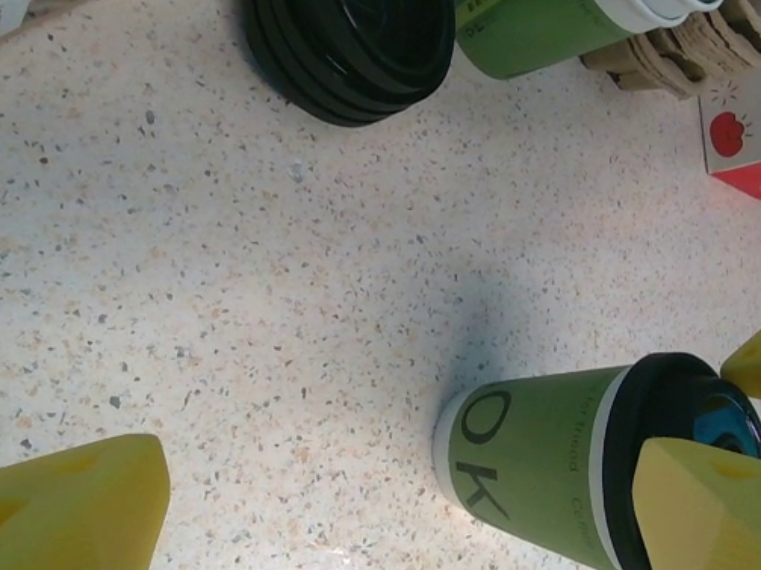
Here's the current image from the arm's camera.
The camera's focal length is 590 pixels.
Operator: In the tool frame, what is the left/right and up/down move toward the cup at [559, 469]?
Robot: right by 0.056 m, down by 0.090 m
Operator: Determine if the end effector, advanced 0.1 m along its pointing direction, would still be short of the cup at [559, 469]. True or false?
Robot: false
